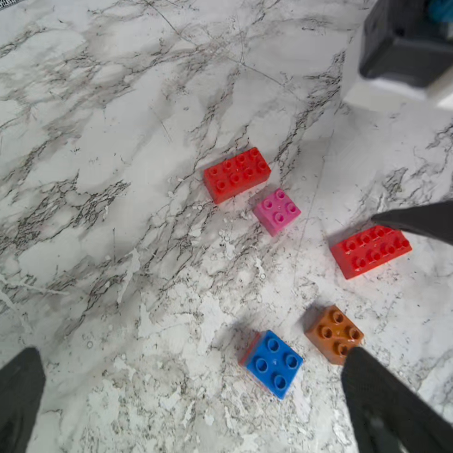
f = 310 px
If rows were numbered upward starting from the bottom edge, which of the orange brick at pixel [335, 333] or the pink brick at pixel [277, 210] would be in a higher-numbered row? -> the pink brick
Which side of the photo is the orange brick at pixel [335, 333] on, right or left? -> right
